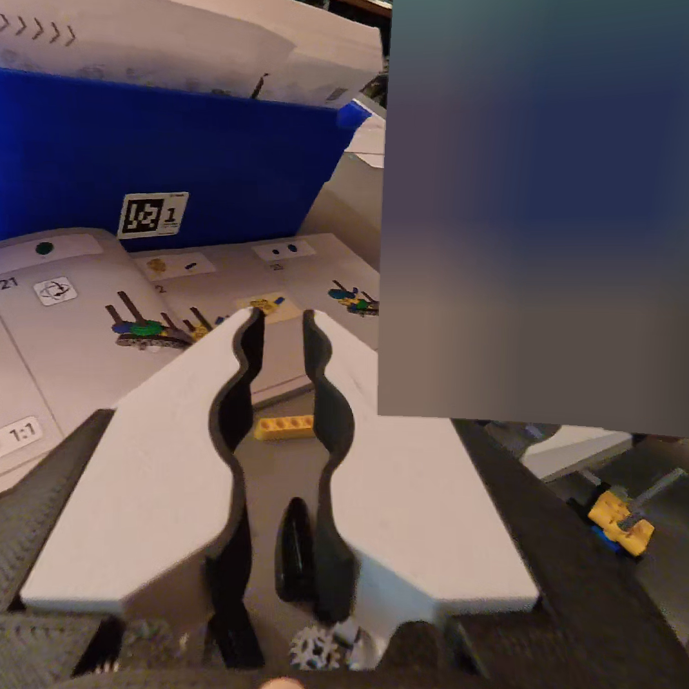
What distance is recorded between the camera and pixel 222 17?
224 mm

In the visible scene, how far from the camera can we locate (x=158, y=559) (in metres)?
0.065

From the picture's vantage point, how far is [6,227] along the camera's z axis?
233 mm

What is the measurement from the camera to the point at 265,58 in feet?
0.843

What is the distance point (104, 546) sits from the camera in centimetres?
6.6

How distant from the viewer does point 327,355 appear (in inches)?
4.47

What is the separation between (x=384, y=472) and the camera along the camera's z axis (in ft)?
0.271

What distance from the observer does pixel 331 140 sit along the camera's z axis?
34.3cm

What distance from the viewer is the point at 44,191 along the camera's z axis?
0.766 ft
